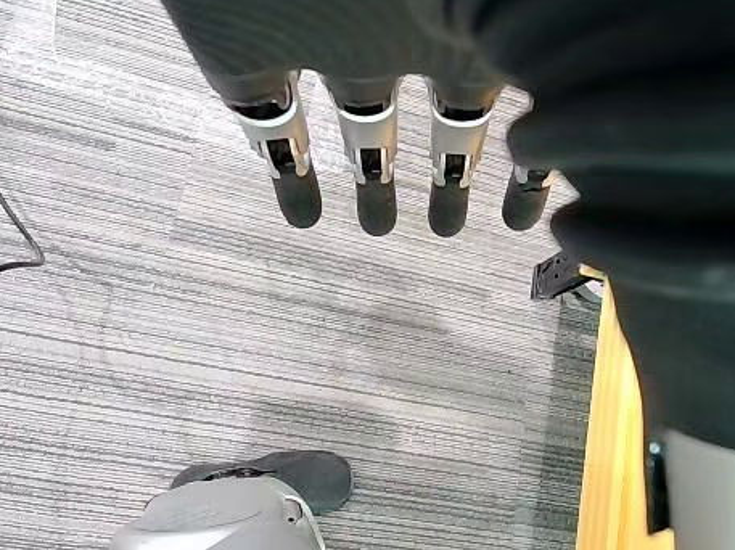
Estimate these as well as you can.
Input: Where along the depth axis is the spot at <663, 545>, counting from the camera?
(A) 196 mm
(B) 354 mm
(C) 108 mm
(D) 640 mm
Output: B
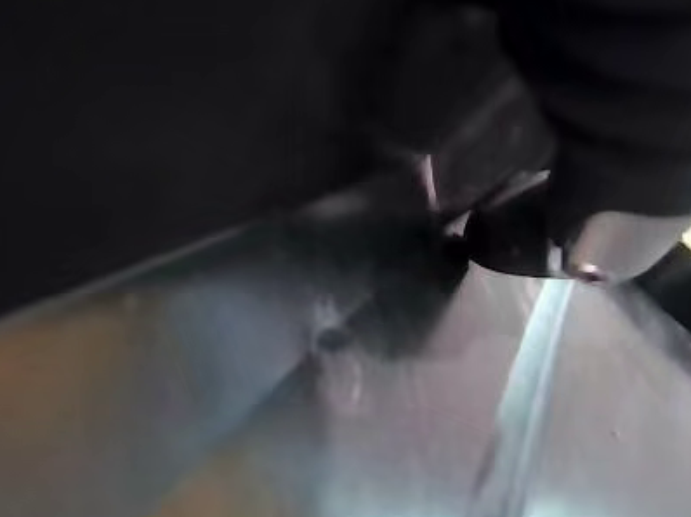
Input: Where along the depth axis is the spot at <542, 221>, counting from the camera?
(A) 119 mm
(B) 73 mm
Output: B
